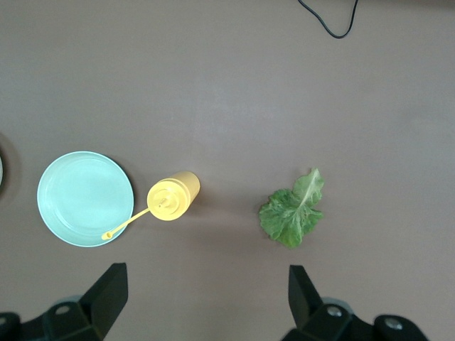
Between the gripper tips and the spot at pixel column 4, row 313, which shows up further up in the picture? the gripper tips
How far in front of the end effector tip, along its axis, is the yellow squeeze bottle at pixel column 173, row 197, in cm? 24.4
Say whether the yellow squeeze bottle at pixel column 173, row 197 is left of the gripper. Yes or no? yes
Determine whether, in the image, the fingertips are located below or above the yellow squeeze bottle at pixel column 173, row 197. below
